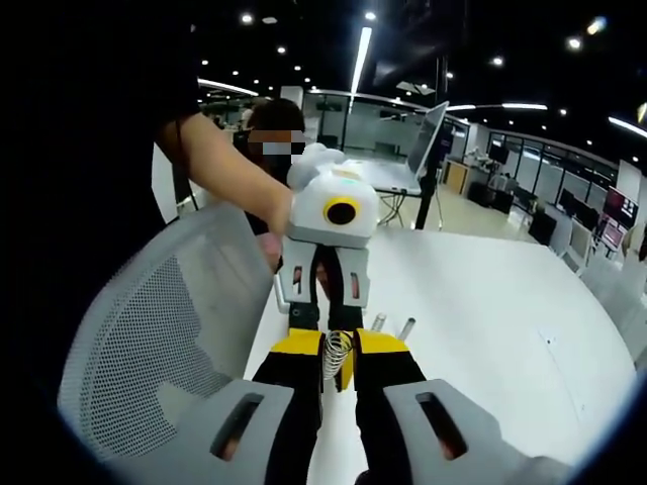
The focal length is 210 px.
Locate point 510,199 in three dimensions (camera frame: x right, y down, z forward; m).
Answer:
(4.155, -0.902, 3.653)

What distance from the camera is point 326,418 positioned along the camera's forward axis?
184mm

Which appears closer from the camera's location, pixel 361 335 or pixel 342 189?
pixel 361 335

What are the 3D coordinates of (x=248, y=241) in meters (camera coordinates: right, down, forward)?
(-0.146, 0.007, 0.355)

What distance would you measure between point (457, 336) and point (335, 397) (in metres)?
0.232

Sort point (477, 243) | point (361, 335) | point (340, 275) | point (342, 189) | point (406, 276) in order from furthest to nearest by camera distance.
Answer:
point (477, 243) → point (406, 276) → point (340, 275) → point (342, 189) → point (361, 335)

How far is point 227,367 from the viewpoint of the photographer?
9.11 inches

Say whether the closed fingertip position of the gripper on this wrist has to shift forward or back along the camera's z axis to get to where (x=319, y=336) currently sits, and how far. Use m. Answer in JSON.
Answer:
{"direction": "back", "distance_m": 0.026}

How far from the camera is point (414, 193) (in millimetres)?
508

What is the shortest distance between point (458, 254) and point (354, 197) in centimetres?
54.1

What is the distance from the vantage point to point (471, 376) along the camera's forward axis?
22.3 centimetres

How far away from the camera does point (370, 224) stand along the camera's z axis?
0.166m

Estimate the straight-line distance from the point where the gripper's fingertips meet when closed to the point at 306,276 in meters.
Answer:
0.063

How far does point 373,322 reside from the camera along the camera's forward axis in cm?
32.6

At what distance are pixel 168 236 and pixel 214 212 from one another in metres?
0.090

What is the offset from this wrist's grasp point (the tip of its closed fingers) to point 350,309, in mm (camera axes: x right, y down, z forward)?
(11, -4, 40)

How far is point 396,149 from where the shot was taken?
486.7 cm

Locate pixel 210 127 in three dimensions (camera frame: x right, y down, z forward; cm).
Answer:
(-18.7, -17.1, 26.2)

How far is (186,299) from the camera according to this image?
8.54 inches

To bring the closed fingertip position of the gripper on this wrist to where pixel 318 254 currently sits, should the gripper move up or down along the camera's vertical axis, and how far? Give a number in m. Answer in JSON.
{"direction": "up", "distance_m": 0.047}

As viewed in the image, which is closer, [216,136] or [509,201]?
[216,136]

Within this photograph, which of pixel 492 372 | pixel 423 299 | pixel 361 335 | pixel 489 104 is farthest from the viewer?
pixel 489 104

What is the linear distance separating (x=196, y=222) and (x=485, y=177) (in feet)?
17.775

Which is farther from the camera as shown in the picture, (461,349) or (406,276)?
(406,276)

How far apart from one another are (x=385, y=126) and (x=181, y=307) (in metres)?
5.687

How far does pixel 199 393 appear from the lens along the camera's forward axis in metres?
0.175

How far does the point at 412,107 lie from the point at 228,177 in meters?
5.871
